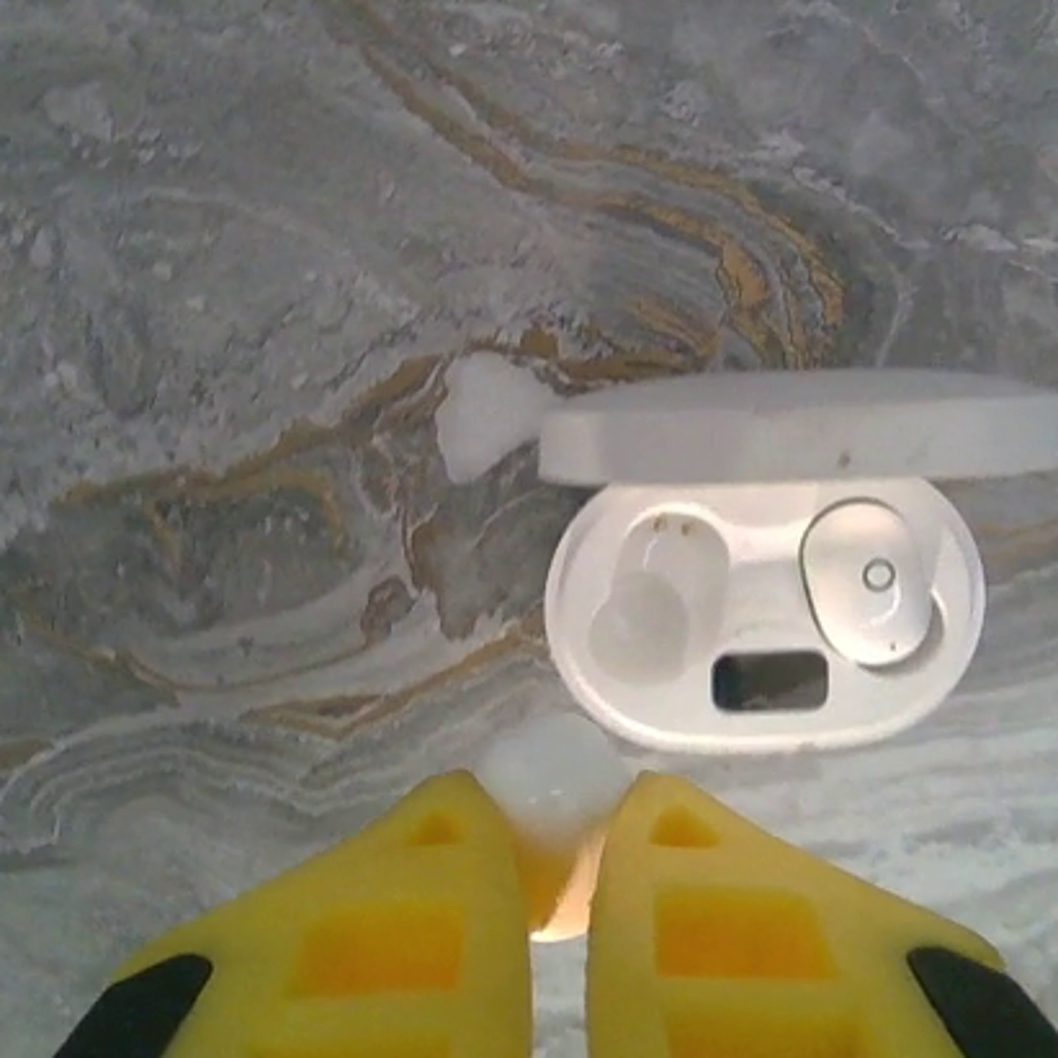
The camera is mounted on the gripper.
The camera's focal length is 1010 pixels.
> For the earbud, the stationary target, which direction must the white charging case near 688,644 be moved horizontally in the image?
right
> which way does the lid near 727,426 move in the image to get to the white charging case near 688,644, up or down?
down
> Is the earbud wider than what fits between fingers that open to 1 inch? True or false?
false
> Tell me the move, in the camera's own directions (left/right, up/down, forward/back), that brings the lid near 727,426 to where the earbud near 861,557 is. (Unit: inches) Count right and down and forward as positive.
(1.0, 0.6, 1.4)
